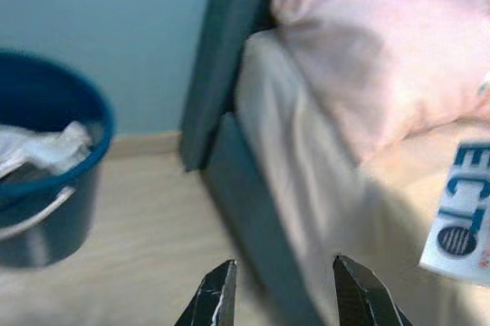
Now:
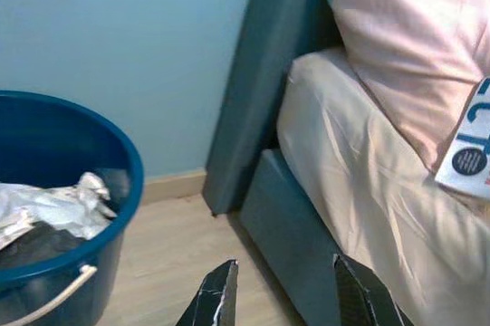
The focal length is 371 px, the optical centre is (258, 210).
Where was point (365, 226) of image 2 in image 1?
[290, 175]
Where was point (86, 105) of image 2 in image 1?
[73, 66]
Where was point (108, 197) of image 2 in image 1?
[90, 143]
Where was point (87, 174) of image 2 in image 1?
[73, 122]
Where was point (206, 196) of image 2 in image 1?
[179, 154]
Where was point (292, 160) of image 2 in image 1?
[244, 123]
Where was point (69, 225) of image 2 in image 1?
[56, 163]
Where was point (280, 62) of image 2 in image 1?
[238, 36]
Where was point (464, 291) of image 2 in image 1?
[349, 222]
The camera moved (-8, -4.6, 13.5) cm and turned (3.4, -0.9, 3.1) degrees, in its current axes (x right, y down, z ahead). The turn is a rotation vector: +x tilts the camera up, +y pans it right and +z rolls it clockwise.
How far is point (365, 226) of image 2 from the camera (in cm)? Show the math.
Same point in image 1: (290, 175)
Lens distortion: small
Corrected for the turn = (290, 175) rotated by (-3.4, 0.9, -3.1) degrees = (294, 195)
Disparity in x = 294 - 365 = -71 px
Pixels from centre = 294 - 258 = 36 px
Depth = (focal length × move right - pixels from centre × move ahead) / disparity = (371 × (-8) - 36 × 13.5) / (-71) = (-2968 - 486) / (-71) = -3454 / (-71) = 48.6 cm
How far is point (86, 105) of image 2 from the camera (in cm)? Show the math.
Same point in image 1: (73, 66)
Lens distortion: small
Corrected for the turn = (73, 66) rotated by (-3.4, 0.9, -3.1) degrees = (77, 101)
Disparity in x = 77 - 86 = -9 px, too small to triangulate
Depth ≈ 57.5 cm
